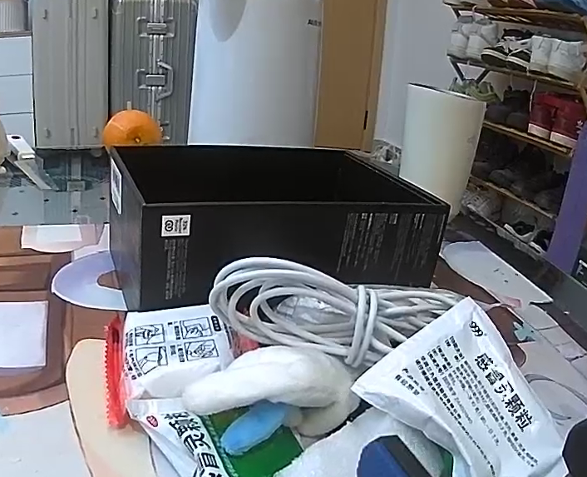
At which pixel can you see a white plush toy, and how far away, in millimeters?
[274, 379], 166 millimeters

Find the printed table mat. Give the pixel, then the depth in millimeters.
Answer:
(16, 462), 152 millimeters

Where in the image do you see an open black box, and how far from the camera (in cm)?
(274, 212), 23.6 cm

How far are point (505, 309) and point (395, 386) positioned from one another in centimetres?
21.5

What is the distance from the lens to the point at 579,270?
4.530 feet

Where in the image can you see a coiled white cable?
(299, 305)

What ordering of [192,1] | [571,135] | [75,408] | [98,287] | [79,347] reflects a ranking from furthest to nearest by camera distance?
[192,1] → [571,135] → [98,287] → [79,347] → [75,408]

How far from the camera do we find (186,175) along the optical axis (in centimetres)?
32.4

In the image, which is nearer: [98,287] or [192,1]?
[98,287]

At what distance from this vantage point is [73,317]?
0.247 meters

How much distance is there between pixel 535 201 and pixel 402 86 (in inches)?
47.58

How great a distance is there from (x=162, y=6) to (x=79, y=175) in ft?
5.110

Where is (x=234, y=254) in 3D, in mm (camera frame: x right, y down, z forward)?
(-27, 7, 234)

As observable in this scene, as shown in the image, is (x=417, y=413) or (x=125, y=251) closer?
(x=417, y=413)

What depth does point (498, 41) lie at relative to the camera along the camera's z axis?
1.690 metres

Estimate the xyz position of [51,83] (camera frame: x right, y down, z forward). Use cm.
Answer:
(-88.7, -61.7, 173.5)

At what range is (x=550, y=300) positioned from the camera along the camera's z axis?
0.381 m

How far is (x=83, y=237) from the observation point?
0.341 m

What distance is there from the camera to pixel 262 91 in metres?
0.502

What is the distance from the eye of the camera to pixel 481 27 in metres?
1.715

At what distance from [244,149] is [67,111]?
5.704 ft
